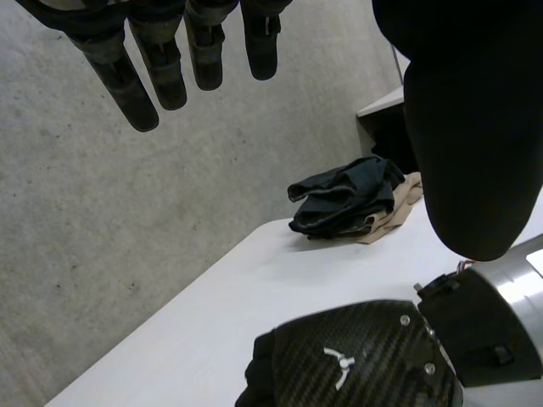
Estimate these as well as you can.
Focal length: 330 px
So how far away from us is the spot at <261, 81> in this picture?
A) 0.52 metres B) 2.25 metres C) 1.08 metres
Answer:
C
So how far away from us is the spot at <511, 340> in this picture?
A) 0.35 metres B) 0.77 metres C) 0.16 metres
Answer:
C
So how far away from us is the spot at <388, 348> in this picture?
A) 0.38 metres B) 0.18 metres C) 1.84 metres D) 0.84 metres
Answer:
B
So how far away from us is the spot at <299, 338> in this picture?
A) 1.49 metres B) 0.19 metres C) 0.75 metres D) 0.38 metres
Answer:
B
